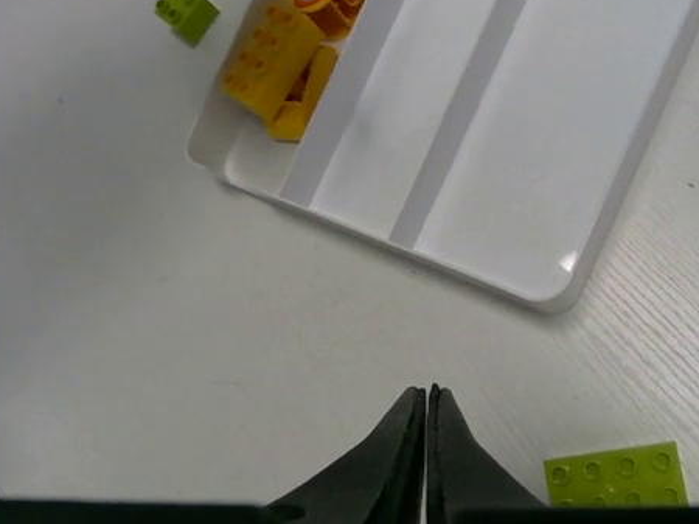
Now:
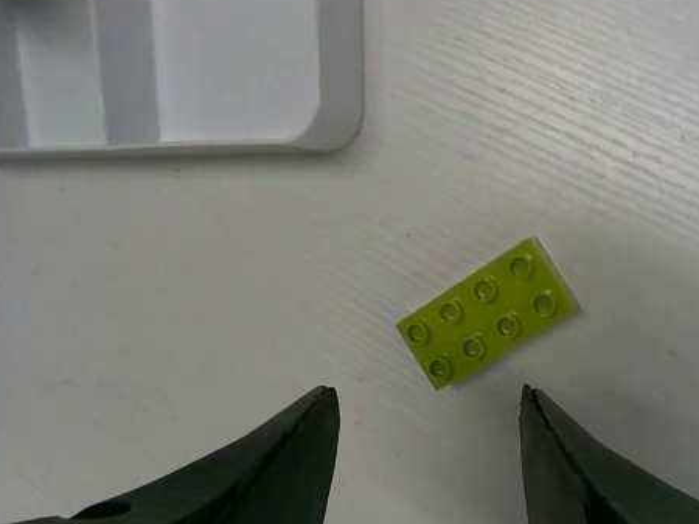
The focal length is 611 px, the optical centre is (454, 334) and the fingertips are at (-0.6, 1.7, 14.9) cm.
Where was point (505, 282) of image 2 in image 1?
[645, 466]
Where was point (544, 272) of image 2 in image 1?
[677, 473]
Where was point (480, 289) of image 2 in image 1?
[624, 463]
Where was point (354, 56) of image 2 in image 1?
[593, 257]
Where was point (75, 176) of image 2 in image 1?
[332, 242]
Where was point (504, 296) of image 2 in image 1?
[640, 477]
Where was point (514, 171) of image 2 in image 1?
[677, 388]
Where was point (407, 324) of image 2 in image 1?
[554, 464]
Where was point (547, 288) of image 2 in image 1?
[675, 485]
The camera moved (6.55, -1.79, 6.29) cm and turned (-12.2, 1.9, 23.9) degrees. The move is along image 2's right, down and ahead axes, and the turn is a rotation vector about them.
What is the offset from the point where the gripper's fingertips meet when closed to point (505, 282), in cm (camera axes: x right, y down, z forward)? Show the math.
Same point in image 1: (645, 466)
Lens distortion: small
Without the rotation = (645, 466) rotated by (12.2, -1.9, -23.9) degrees = (632, 255)
Disparity in x = 632 - 505 = 127 px
Pixels from centre = 632 - 454 = 178 px
Depth = (focal length · move right - pixels from centre · move ahead) / disparity = (611 · 6.55 - 178 · 6.29) / 127 = (4002.05 - 1119.62) / 127 = 2882.43 / 127 = 22.7 cm
Right of the camera = (x - centre x) · depth / focal length = (505 - 454) · 22.7 / 611 = 1.9 cm
Down from the camera = (y - centre y) · depth / focal length = (282 - 334) · 22.7 / 611 = -1.9 cm
From the fingertips = (right, down, depth) - fingertips = (1.9, -1.9, 22.7) - (-0.6, 1.7, 14.9) = (2.5, -3.6, 7.8) cm
Would closing now pinch that exact spot? no
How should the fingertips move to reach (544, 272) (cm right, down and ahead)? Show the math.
Same point in image 1: (677, 473)
Lens distortion: small
Without the rotation = (677, 473) rotated by (12.2, -1.9, -23.9) degrees = (663, 248)
Disparity in x = 663 - 544 = 119 px
Pixels from centre = 663 - 454 = 209 px
Depth = (focal length · move right - pixels from centre · move ahead) / disparity = (611 · 6.55 - 209 · 6.29) / 119 = (4002.05 - 1314.61) / 119 = 2687.44 / 119 = 22.6 cm
Right of the camera = (x - centre x) · depth / focal length = (544 - 454) · 22.6 / 611 = 3.3 cm
Down from the camera = (y - centre y) · depth / focal length = (272 - 334) · 22.6 / 611 = -2.3 cm
From the fingertips = (right, down, depth) - fingertips = (3.3, -2.3, 22.6) - (-0.6, 1.7, 14.9) = (3.9, -4.0, 7.7) cm
Would closing now pinch that exact spot? no
